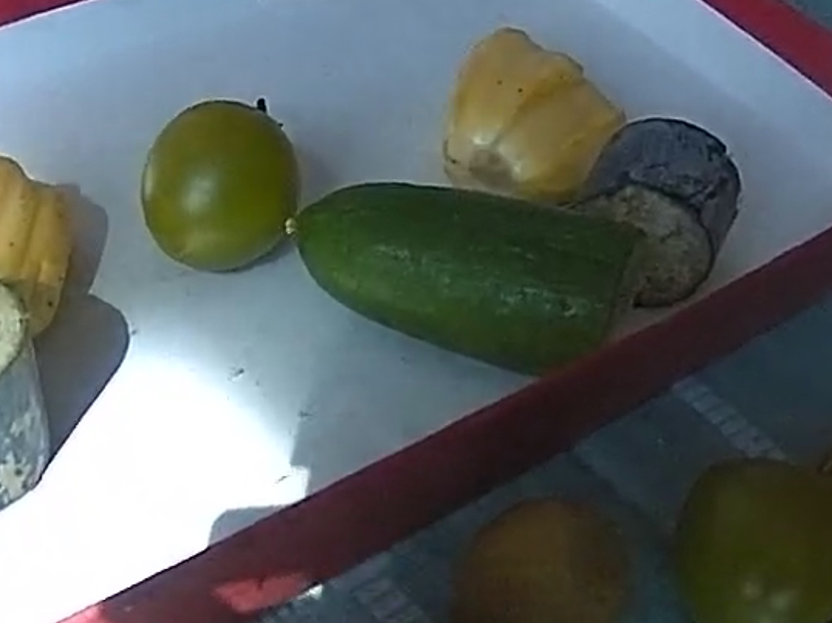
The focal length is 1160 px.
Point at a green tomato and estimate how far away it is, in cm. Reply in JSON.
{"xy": [225, 167], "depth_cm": 22.9}
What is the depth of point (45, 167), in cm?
26.7
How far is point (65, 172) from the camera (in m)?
0.267
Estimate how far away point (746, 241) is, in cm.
27.9
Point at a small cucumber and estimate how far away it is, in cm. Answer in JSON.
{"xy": [517, 285], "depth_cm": 21.7}
